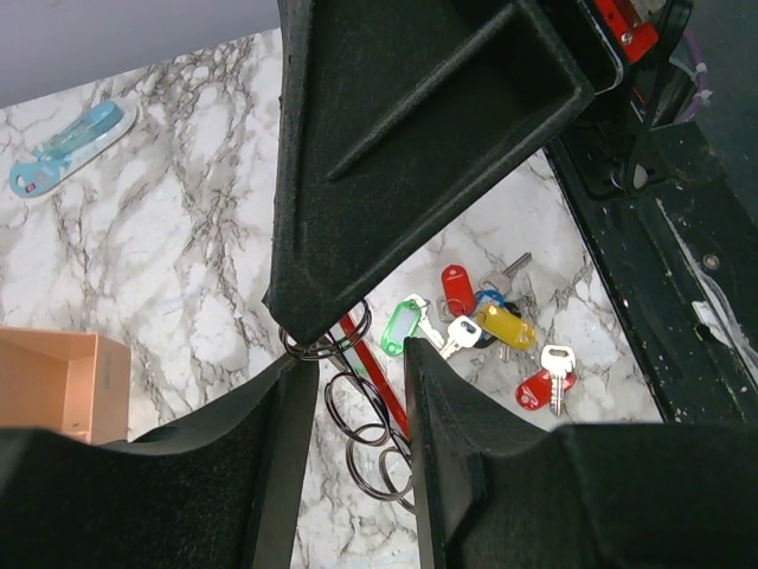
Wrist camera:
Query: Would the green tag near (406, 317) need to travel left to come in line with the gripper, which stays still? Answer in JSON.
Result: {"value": true}
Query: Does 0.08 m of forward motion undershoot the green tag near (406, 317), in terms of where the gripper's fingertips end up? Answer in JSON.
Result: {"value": true}
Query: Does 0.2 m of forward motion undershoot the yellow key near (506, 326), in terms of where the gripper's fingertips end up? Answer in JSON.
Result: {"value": false}
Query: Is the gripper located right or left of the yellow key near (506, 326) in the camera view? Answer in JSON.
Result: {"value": "left"}
